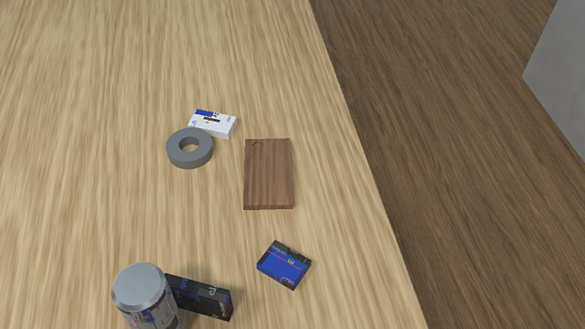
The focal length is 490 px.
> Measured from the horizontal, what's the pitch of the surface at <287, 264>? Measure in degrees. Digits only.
0
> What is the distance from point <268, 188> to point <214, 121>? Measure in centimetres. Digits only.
16.3
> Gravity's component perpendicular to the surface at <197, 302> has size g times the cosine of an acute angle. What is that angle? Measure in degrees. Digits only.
90
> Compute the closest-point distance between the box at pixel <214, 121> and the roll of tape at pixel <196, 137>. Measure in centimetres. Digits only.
0.5
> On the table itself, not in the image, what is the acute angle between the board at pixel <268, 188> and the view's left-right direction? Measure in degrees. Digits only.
88
